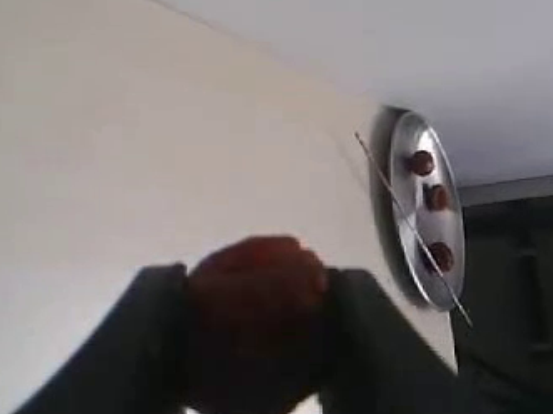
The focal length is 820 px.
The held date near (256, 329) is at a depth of 10.6 cm.
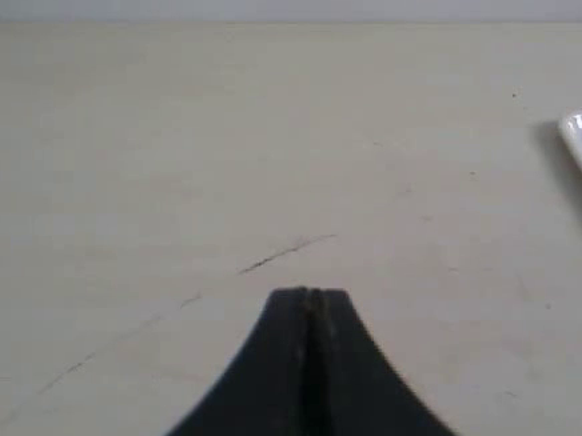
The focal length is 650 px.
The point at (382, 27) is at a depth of 66.4 cm.
